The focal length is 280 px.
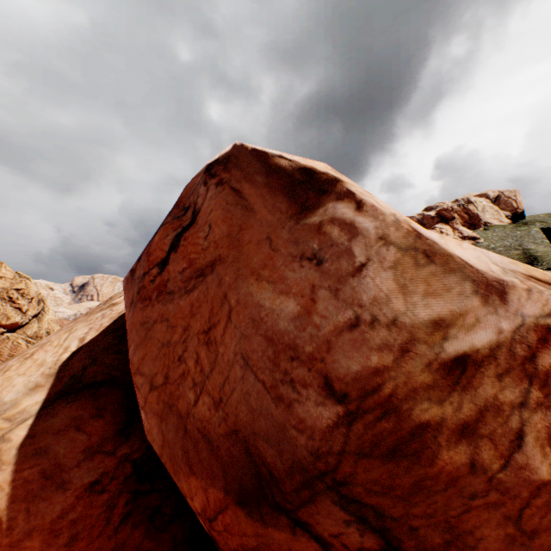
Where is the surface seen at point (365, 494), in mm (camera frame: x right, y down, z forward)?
(1262, 3073, 3863)

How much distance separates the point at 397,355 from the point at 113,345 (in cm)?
956

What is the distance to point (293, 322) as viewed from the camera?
4688 mm

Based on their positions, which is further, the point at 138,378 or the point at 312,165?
the point at 138,378

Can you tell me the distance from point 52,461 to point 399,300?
9801 mm

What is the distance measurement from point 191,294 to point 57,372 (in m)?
6.24

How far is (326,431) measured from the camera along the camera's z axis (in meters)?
3.96

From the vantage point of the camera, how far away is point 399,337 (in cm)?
400

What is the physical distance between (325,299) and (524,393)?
112 inches

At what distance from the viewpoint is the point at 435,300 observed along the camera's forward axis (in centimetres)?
398

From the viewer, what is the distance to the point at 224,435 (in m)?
5.29

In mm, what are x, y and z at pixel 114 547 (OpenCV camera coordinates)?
(-4408, 7456, 7562)

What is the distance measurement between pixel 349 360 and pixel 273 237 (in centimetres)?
271

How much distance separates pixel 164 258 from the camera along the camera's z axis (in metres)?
7.47

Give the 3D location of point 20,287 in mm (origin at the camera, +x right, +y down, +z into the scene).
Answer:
(-46878, 2293, 50594)

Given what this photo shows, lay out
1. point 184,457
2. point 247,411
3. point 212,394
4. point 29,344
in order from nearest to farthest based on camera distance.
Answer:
point 247,411 < point 212,394 < point 184,457 < point 29,344

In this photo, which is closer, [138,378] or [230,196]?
[230,196]

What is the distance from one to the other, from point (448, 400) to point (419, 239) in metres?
2.32

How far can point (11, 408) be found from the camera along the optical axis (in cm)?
818

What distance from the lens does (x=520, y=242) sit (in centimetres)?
6750

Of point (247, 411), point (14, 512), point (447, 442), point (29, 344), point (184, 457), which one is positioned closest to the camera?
point (447, 442)

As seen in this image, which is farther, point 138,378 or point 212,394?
point 138,378

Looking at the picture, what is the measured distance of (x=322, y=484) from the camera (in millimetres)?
3947
